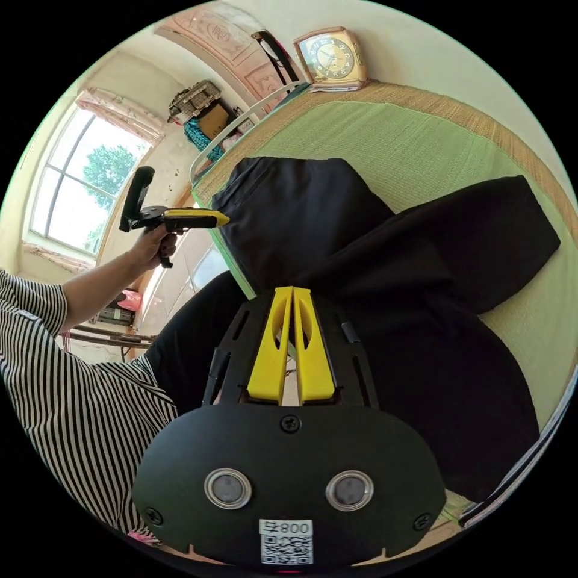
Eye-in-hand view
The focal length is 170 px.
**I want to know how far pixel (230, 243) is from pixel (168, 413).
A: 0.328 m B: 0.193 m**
A

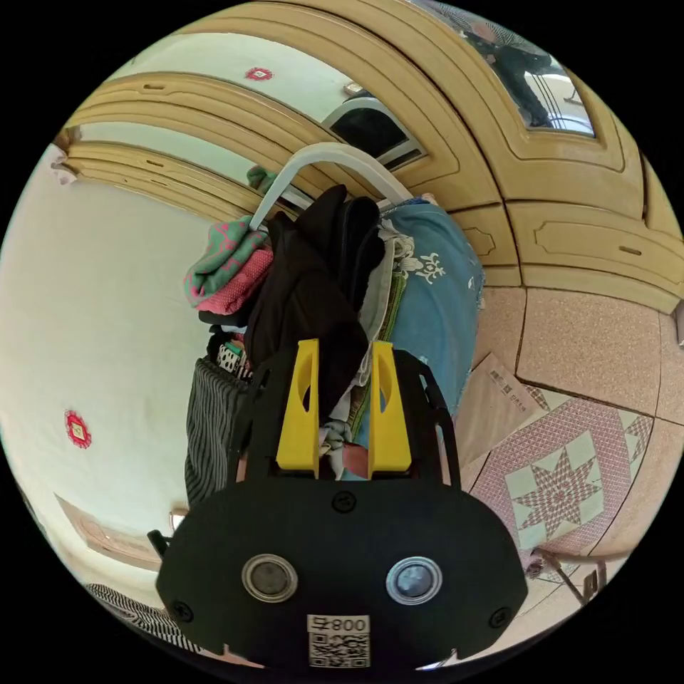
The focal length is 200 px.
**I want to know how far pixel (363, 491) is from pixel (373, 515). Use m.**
0.008 m

